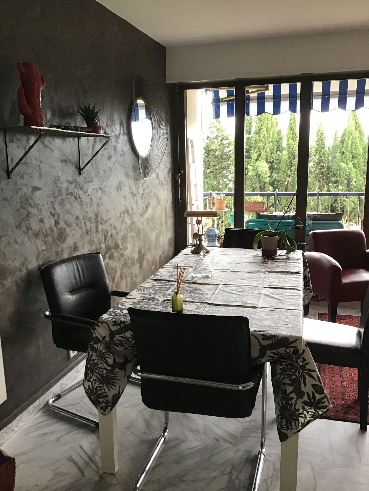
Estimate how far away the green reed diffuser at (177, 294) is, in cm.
200.1
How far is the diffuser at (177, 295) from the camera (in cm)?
200.1
